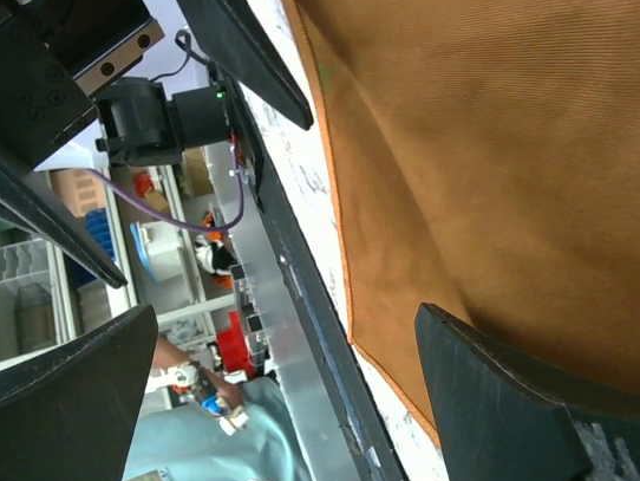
<question>Please report the distance between the lens and the spot at pixel (488, 38). Answer in mm. Reply in plain English.</question>
<answer>The spot at pixel (488, 38) lies at roughly 123 millimeters from the camera.</answer>
<question>Find the distance between the spot at pixel (98, 379) and the camera. Answer in mm. Reply in plain English.</question>
<answer>The depth of the spot at pixel (98, 379) is 104 millimeters.</answer>
<question>Guess how far the spot at pixel (613, 391) is from the lens. Answer in mm. Reply in plain English.</question>
<answer>The z-distance from the camera to the spot at pixel (613, 391) is 79 millimeters.</answer>
<question>In this image, which is closer: the spot at pixel (288, 155) or the spot at pixel (433, 443)? Reply in plain English.</question>
<answer>Of the two, the spot at pixel (288, 155) and the spot at pixel (433, 443), the one nearest the camera is the spot at pixel (433, 443).</answer>
<question>How far is the spot at pixel (429, 232) from me, looking through this camera in mm? Reply in plain English.</question>
<answer>In this image, the depth of the spot at pixel (429, 232) is roughly 181 millimeters.</answer>
<question>Looking at this photo, what's the depth of the spot at pixel (389, 194) in mm? Reply in plain English.</question>
<answer>By my estimate, the spot at pixel (389, 194) is 206 millimeters from the camera.</answer>
